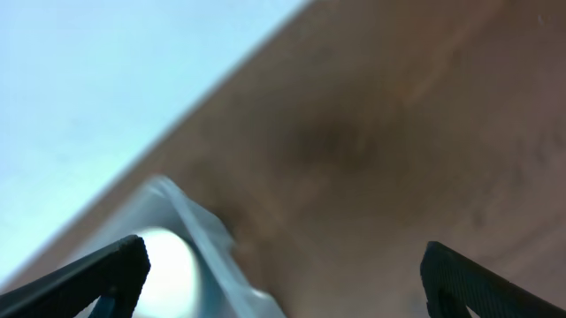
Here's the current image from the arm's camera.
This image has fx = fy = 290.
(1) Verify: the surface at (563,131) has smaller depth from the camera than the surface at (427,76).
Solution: Yes
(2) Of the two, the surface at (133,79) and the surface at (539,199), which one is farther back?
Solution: The surface at (133,79) sits farther back.
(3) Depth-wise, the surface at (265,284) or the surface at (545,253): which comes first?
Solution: Should be the surface at (545,253).
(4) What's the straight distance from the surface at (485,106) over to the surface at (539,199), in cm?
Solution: Approximately 13.5cm.
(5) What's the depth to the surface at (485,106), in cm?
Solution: About 39.0cm from the camera.
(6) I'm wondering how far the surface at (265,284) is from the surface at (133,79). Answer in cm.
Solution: Just about 41.3cm.
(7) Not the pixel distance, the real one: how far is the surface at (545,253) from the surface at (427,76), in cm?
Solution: Best guess: 27.3cm.
